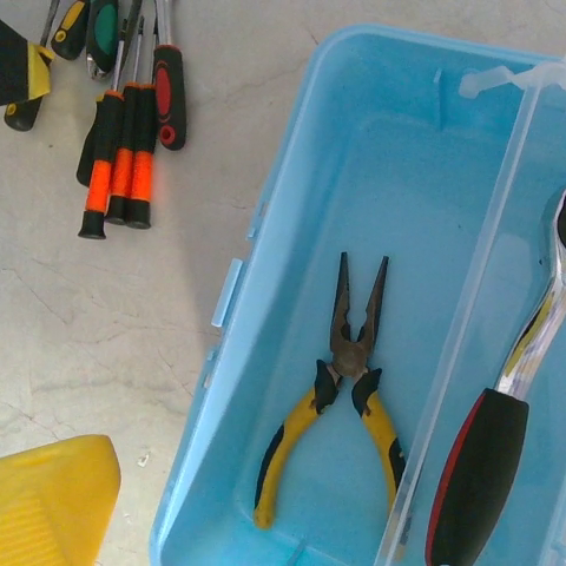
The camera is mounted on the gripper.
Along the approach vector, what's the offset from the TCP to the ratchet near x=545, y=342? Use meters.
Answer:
0.071
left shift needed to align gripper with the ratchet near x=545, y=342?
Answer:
Nope
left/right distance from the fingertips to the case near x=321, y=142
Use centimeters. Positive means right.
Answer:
-1.1
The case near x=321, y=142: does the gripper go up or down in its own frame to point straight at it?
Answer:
up
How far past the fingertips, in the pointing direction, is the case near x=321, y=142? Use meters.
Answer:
0.175
